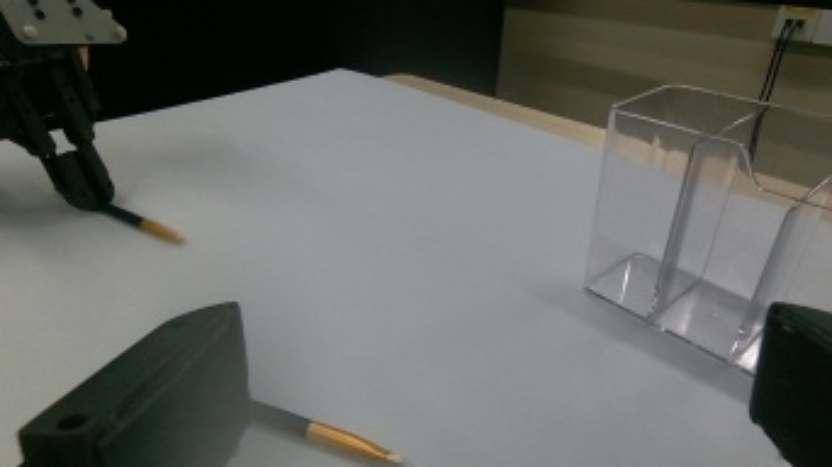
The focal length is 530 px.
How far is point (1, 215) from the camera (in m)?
0.374
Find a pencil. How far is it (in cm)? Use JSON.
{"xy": [322, 434], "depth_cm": 20.7}
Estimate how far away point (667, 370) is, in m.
0.241
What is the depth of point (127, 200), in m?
0.391
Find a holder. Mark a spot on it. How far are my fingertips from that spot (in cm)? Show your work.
Where the fingertips would meet: pixel (490, 316), depth ≈ 11.2 cm
Holder: pixel (769, 203), depth ≈ 19.9 cm
Forward = object depth - fingertip depth = 19.9 - 11.2 = 8.7 cm
Right of the fingertips ≈ 11.3 cm
Down from the fingertips ≈ -3.8 cm
Total distance = sqrt(forward^2 + right^2 + down^2) = sqrt(8.7^2 + 11.3^2 + (-3.8)^2) = 14.8 cm
